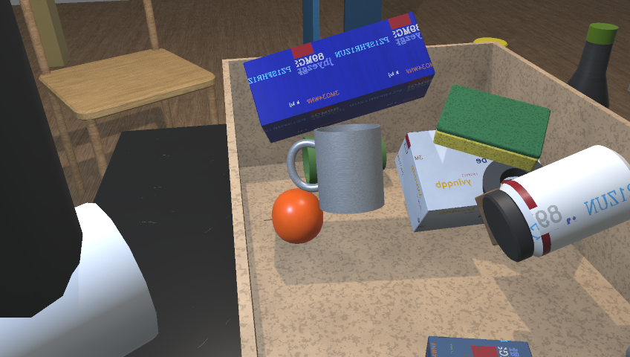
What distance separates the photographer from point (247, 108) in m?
0.727

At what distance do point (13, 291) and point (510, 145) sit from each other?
0.473 metres

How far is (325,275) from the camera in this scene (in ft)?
1.859

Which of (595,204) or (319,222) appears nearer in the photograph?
(595,204)

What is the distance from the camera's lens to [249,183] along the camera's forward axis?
73.4cm

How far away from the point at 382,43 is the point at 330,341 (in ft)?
1.013

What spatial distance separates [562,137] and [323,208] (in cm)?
30.0

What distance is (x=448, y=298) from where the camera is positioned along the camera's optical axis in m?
0.534

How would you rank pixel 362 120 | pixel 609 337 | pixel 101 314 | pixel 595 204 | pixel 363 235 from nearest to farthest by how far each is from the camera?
pixel 101 314 < pixel 595 204 < pixel 609 337 < pixel 363 235 < pixel 362 120

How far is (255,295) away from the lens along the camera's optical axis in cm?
54.1

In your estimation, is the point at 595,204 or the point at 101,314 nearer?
the point at 101,314

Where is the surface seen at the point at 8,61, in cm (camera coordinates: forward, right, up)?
(22.6, -13.7, 5.2)

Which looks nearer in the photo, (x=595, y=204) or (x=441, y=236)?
(x=595, y=204)

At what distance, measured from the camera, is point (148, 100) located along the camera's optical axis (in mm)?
1477

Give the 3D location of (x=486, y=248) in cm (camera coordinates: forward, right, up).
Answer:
(60.4, 20.5, -8.3)

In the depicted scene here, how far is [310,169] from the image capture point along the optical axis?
688 millimetres

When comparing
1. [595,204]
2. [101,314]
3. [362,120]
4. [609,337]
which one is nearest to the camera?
[101,314]

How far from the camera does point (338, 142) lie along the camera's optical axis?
1.765ft

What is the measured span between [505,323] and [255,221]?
0.319 metres

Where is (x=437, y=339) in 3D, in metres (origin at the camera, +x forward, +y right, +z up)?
(0.446, 0.108, -0.142)

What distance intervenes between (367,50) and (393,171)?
262 mm

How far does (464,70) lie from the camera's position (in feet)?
2.479

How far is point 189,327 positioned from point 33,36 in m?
1.420
